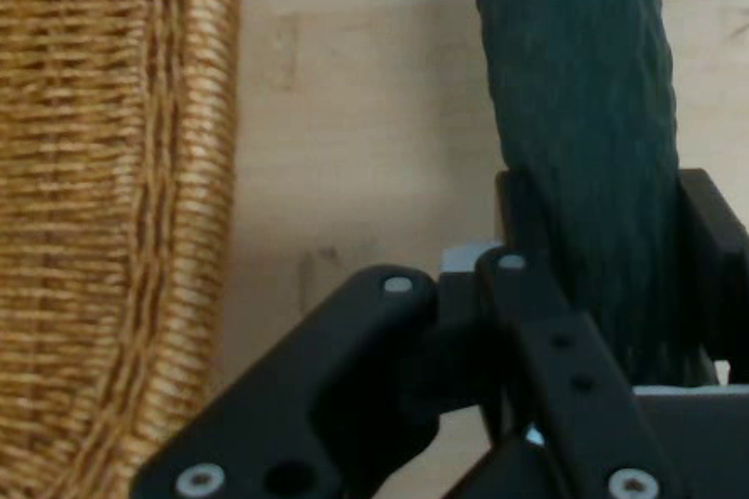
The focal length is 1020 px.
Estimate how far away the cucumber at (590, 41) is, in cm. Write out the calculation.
Physical span ≈ 3.4 cm
Opposite edges: (488, 57), (665, 30)
Span in pixels = √((665 - 488)² + (57 - 30)²) = 179 px
Depth = focal length × physical span / span in pixels = 1020 × 3.4 / 179 = 19.4 cm
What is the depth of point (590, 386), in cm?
11.0
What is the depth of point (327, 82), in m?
0.285
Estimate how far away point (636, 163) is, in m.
0.182
